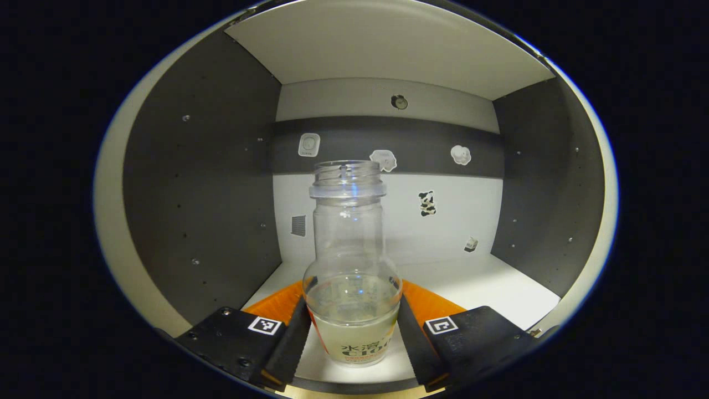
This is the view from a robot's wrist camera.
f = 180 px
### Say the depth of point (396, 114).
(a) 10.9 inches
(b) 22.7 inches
a

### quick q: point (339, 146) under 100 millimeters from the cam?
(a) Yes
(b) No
b

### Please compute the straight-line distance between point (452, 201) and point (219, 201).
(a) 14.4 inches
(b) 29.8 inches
a

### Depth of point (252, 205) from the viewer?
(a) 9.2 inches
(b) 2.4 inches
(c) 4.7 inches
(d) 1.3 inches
a

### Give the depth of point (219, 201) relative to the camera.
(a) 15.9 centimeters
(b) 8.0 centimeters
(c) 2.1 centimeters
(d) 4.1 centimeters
a

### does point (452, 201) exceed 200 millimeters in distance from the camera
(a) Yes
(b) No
a

